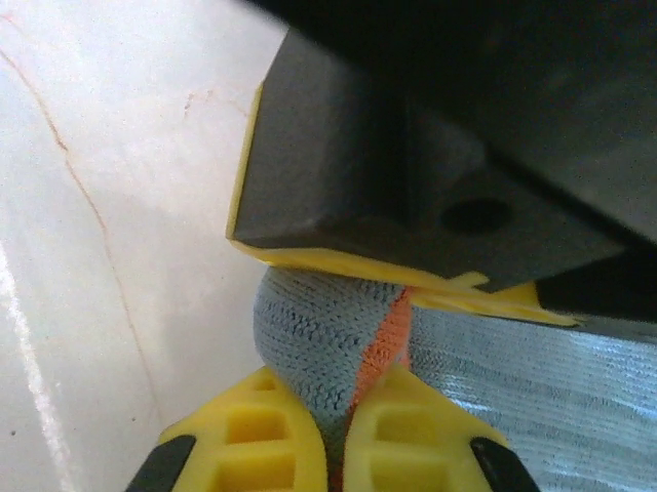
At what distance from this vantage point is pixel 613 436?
4.97 inches

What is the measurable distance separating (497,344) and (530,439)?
0.096 feet

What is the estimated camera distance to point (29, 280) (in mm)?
98

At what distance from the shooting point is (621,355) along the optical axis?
0.433ft

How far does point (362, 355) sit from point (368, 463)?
2.0 cm

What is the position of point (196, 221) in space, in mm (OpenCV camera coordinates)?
(-35, -7, 110)

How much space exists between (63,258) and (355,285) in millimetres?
77

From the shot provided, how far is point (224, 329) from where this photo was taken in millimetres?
106

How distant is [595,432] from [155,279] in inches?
5.49

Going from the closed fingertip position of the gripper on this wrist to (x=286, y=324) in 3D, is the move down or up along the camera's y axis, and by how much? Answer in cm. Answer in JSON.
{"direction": "up", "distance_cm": 2.0}

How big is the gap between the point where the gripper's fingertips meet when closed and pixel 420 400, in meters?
0.03

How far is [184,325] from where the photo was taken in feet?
0.34

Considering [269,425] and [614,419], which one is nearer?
[269,425]

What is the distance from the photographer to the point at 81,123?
4.26 inches

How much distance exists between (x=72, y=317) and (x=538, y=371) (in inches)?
5.22

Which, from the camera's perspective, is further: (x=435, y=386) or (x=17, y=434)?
(x=435, y=386)

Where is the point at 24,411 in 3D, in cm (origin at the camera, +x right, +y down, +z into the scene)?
(-7.0, 3.8, 9.2)

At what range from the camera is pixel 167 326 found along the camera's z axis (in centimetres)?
10.3

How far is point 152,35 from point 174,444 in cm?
11.2

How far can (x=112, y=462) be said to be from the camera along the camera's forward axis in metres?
0.09

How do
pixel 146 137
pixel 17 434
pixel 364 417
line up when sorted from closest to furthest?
pixel 364 417 → pixel 17 434 → pixel 146 137

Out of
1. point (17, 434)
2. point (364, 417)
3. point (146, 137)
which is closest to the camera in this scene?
point (364, 417)

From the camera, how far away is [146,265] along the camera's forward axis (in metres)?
0.10

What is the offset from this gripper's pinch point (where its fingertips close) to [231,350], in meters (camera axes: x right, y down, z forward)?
(-0.026, -0.006, 0.011)

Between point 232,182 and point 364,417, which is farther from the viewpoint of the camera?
point 232,182

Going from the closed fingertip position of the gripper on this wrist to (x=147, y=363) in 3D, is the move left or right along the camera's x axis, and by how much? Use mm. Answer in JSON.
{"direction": "left", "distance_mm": 46}

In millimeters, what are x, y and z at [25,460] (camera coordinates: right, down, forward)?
(-68, 49, 90)
